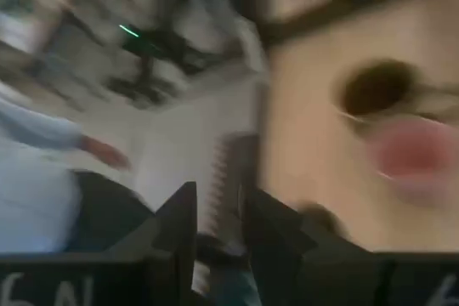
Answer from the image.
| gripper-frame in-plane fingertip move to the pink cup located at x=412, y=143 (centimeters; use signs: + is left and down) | -26.8, 5.7 |
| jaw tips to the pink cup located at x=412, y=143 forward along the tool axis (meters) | 0.241 |
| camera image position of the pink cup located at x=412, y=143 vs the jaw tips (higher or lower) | higher |
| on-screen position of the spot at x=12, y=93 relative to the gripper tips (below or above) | above |
